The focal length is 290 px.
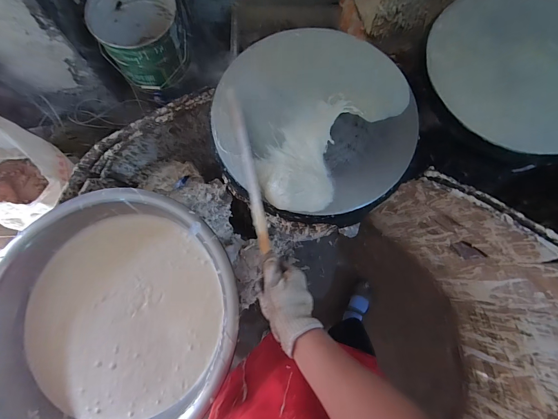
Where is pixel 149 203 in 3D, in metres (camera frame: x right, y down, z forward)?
(-0.276, -0.012, 0.627)

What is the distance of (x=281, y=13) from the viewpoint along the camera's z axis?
4.712 ft

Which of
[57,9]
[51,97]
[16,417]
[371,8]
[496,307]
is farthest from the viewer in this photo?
[51,97]

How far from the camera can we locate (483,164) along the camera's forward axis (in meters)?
0.66

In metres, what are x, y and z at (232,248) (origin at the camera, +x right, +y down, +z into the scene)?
(-0.117, 0.098, 0.733)

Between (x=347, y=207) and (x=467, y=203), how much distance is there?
1.020 feet

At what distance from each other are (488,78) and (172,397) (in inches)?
35.91

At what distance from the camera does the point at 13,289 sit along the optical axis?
2.021 feet

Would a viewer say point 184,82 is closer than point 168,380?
No

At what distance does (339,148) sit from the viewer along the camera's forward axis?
0.54m

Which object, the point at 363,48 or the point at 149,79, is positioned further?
the point at 149,79

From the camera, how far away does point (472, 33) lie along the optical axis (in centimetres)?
58.8

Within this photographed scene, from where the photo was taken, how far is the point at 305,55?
588 millimetres

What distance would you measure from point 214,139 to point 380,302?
1.17 metres

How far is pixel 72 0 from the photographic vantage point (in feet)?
3.82

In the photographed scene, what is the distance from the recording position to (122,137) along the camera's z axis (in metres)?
0.74

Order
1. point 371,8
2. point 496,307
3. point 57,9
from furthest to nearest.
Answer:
1. point 57,9
2. point 496,307
3. point 371,8

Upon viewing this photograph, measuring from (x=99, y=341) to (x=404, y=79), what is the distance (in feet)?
2.72

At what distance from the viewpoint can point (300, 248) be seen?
4.465ft

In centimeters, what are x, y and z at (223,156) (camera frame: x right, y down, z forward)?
(-10.2, -9.7, 53.8)

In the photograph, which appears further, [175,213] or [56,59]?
[56,59]

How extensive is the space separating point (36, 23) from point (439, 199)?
147.9 cm

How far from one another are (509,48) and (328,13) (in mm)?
1058
